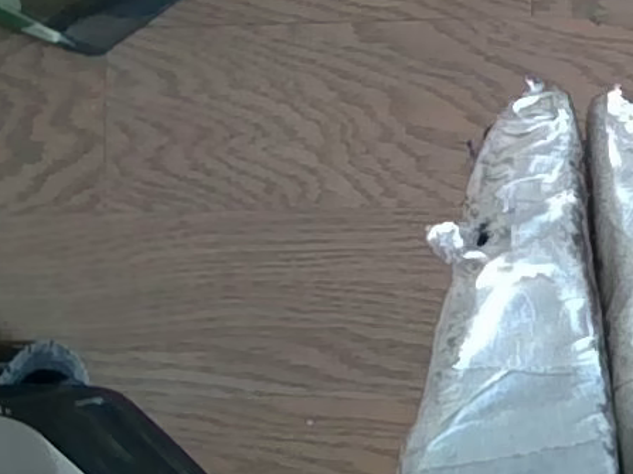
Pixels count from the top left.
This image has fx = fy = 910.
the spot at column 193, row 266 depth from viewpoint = 66.5 cm
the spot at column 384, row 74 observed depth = 63.6 cm
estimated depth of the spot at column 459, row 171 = 62.1 cm
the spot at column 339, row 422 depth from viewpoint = 63.9 cm
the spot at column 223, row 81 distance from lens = 66.4 cm
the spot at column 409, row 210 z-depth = 62.8 cm
